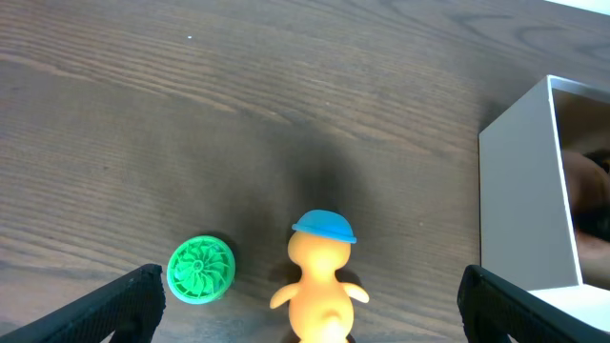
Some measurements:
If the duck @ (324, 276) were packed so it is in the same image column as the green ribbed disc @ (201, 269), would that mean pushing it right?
no
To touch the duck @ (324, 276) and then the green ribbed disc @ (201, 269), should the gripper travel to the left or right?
left
